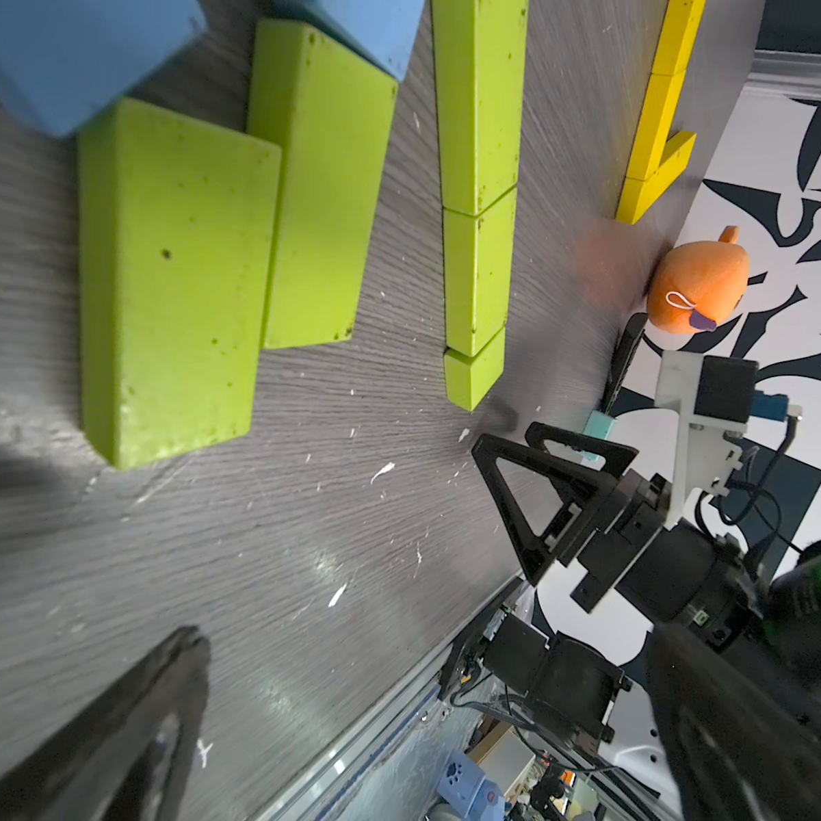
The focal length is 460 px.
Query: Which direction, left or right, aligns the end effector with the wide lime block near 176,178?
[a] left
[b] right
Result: a
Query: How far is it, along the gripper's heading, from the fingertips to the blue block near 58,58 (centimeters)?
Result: 0.9 centimeters
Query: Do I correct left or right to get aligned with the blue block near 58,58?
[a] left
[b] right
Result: a
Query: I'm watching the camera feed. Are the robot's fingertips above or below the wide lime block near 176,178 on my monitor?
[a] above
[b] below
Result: b
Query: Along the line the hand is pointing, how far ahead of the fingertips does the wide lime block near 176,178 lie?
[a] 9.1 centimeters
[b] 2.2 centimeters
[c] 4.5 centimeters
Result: b
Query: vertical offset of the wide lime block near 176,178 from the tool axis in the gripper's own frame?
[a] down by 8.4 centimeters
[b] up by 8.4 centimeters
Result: b
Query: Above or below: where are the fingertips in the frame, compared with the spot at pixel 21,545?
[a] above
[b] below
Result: b
